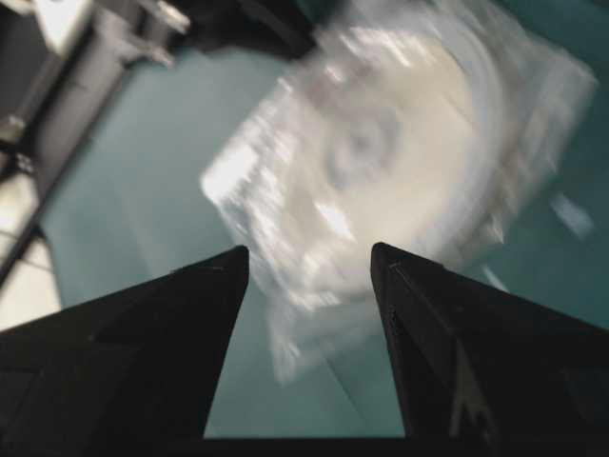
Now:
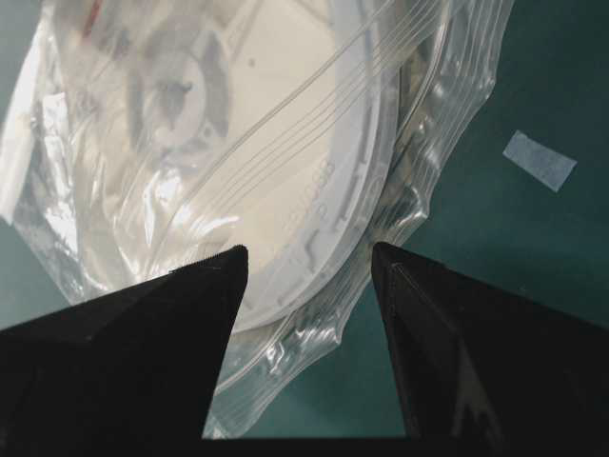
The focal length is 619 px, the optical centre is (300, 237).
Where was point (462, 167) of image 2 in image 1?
[529, 212]
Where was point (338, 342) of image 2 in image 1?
hidden
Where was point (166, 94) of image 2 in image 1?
[352, 140]
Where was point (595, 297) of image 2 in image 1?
[589, 296]
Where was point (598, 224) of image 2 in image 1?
[599, 255]
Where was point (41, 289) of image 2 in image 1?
hidden
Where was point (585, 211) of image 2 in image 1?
[594, 247]
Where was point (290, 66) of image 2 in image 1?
[439, 137]
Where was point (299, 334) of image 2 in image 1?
hidden
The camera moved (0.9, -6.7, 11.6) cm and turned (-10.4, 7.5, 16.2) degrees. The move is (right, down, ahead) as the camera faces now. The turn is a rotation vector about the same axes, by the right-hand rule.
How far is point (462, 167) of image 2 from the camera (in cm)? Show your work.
In image 1: (529, 212)
Lens distortion: small
With the camera's turn undone = (529, 212) rotated by (10.4, -7.5, -16.2) degrees = (416, 50)
Disparity in y = 50 - 167 = -117 px
Pixels from centre = 50 - 237 = -187 px
Depth = (focal length · move down - pixels from centre · move ahead) / disparity = (619 · (-6.7) - (-187) · 11.6) / (-117) = (-4147.3 - (-2169.2)) / (-117) = -1978.1 / (-117) = 16.9 cm
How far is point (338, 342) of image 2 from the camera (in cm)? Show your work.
In image 1: hidden, so can't triangulate
Depth by eye ≈ 20.0 cm
